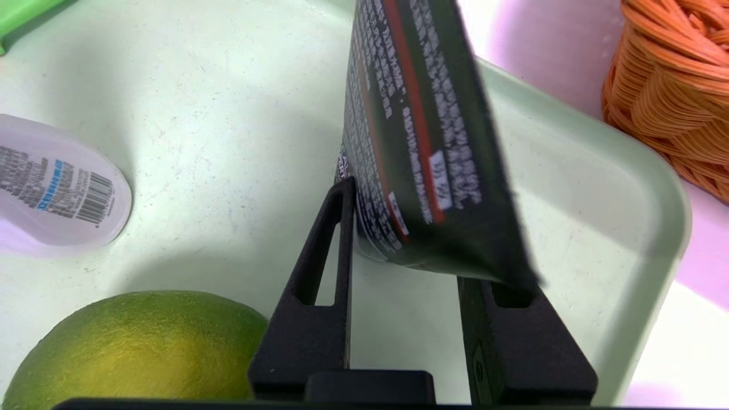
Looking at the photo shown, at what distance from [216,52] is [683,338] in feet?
0.83

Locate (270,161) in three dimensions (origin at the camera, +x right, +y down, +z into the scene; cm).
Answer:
(-4.5, -2.2, 17.3)

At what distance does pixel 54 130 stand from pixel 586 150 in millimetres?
221

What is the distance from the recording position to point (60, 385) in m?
0.09

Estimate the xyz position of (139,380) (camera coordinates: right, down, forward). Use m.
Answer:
(-0.058, 0.044, 0.094)

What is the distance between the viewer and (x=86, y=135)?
17.7 cm

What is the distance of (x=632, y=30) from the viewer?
10.0 cm

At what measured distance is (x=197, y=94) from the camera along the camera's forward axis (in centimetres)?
18.2

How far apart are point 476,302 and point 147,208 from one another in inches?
5.96

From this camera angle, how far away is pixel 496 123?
17.5 centimetres

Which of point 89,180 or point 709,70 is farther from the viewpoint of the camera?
point 89,180

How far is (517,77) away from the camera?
17.3 cm

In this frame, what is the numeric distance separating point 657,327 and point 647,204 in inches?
2.10

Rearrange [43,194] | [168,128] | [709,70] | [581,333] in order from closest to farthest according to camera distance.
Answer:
[709,70], [43,194], [581,333], [168,128]

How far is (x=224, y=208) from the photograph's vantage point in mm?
167

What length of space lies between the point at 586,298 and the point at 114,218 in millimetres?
203

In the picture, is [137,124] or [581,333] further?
[137,124]

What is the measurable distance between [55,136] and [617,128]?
0.763ft

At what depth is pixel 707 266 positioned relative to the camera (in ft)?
0.53

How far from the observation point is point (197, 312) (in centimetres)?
10.9

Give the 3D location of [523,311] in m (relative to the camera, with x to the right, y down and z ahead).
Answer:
(0.032, 0.021, 0.075)

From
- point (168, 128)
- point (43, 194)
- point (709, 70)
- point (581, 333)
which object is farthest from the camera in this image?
point (168, 128)

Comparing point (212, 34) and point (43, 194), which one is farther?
point (212, 34)
